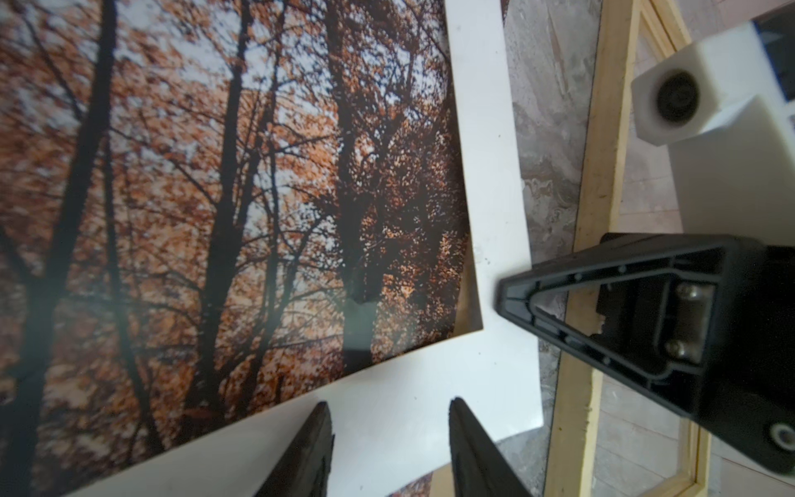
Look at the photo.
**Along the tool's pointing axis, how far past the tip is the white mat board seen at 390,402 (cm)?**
1.4

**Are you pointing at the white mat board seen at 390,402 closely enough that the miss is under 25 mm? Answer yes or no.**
yes

